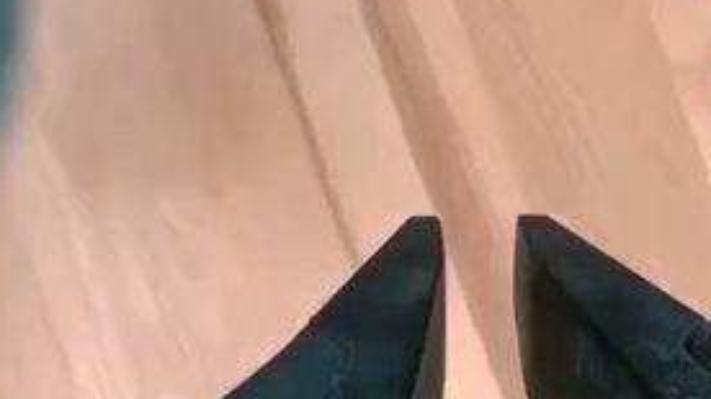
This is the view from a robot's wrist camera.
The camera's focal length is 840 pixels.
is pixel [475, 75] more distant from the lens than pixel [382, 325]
yes
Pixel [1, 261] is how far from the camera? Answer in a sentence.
The depth of pixel [1, 261] is 40.6 centimeters.
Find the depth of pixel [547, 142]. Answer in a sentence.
From the look of it, pixel [547, 142] is 41.6 centimeters from the camera.
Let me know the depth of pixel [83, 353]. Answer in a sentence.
Pixel [83, 353] has a depth from the camera of 41.0 centimeters.
